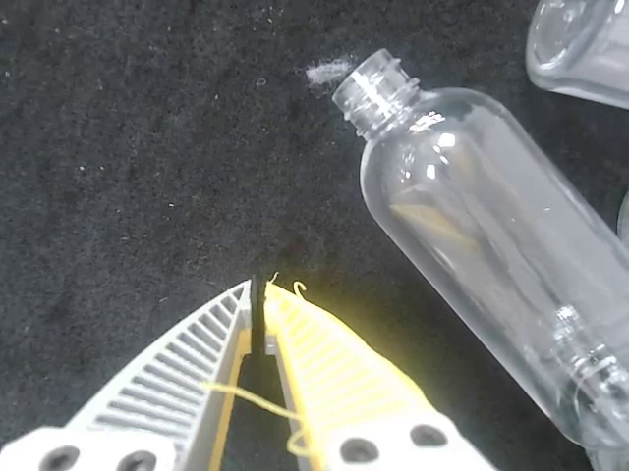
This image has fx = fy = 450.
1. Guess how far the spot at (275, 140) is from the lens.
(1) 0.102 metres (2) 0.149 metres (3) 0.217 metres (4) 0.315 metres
2
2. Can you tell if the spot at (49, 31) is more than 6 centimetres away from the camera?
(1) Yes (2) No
1
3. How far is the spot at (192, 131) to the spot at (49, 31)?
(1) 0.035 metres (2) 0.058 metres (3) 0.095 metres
2
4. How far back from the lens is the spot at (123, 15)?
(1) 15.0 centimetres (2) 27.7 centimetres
1
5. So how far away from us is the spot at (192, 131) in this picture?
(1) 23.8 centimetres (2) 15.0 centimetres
2
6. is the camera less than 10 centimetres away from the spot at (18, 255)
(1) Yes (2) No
2
